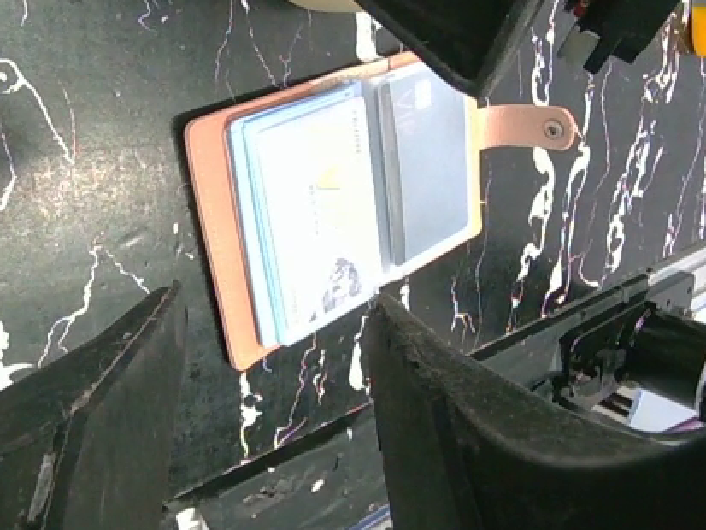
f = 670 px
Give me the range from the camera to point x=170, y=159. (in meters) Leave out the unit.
0.227

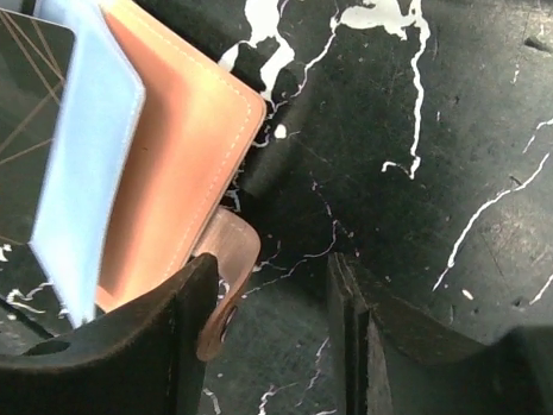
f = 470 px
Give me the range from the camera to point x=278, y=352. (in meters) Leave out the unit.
0.182

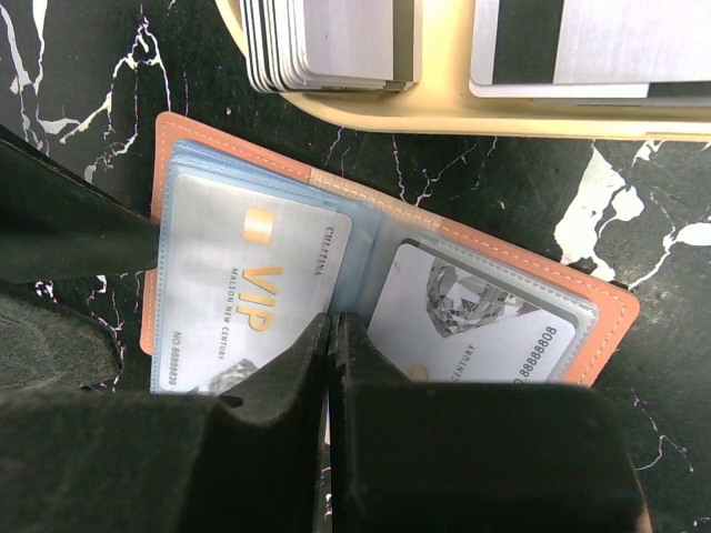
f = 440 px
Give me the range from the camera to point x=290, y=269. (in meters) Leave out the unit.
0.143

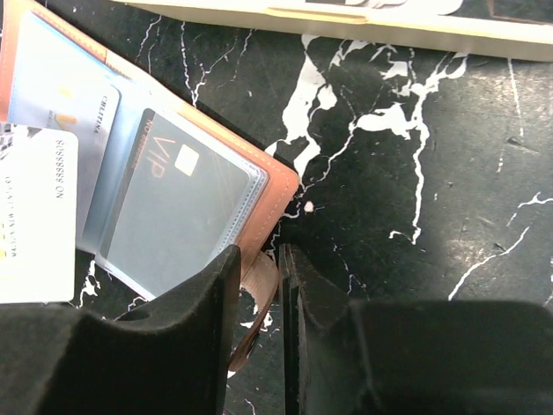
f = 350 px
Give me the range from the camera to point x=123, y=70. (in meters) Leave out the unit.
0.147

